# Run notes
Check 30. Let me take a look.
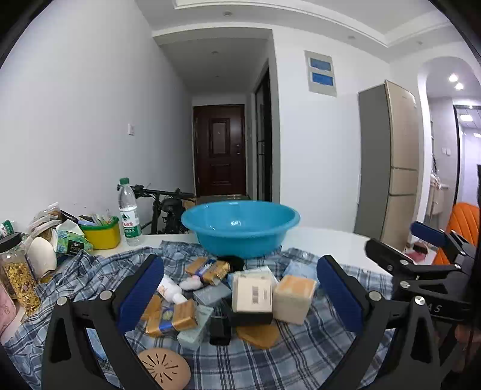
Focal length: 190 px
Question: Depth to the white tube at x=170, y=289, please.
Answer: Approx. 0.30 m.

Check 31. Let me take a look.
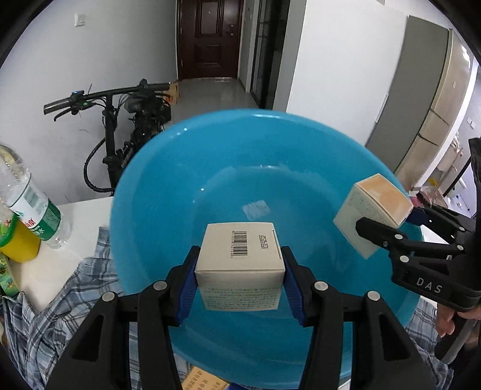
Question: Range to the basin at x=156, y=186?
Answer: Approx. 0.18 m.

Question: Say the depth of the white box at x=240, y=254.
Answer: Approx. 0.10 m.

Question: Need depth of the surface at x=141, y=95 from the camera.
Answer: Approx. 0.50 m.

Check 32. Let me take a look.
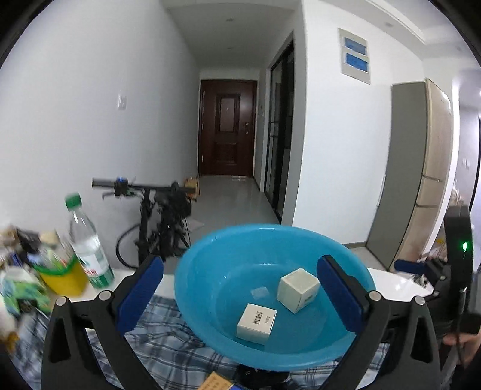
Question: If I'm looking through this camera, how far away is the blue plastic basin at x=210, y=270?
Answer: Approx. 0.34 m.

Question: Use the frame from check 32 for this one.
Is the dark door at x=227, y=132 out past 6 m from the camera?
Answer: Nope.

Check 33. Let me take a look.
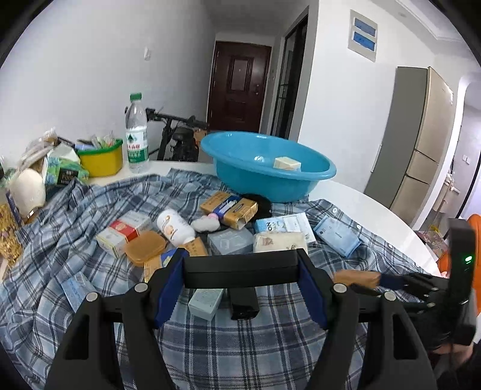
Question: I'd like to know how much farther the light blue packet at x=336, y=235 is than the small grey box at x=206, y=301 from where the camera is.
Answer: Approx. 0.12 m.

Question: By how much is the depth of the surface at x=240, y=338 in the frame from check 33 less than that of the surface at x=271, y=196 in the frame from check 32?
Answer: 2.60 m.

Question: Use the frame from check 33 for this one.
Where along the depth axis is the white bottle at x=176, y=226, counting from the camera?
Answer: Approx. 0.26 m.

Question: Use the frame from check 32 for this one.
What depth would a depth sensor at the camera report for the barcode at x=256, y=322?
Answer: Approx. 0.24 m.

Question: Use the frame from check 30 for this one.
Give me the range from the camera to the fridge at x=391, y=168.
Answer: Approx. 1.22 m.

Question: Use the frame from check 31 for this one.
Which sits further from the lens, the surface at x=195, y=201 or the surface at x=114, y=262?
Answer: The surface at x=195, y=201.

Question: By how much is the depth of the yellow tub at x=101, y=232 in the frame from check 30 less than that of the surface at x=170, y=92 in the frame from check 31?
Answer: 1.63 m.

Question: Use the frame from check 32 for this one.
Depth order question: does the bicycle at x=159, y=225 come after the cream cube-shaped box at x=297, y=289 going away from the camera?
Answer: Yep.

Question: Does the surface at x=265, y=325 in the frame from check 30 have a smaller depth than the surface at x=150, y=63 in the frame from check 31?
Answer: Yep.

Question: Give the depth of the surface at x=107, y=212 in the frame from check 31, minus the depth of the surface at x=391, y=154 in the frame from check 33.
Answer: -1.06 m.

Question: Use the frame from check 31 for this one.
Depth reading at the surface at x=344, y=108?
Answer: Approx. 1.20 m.

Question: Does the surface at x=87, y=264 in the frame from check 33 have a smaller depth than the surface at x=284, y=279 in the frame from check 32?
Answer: Yep.

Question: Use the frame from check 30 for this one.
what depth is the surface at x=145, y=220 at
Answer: Approx. 1.55 m.

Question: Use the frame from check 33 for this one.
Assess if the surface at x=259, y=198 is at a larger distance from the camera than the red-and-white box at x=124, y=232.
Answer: Yep.

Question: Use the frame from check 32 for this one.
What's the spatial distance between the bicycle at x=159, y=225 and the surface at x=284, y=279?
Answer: Approx. 1.04 m.

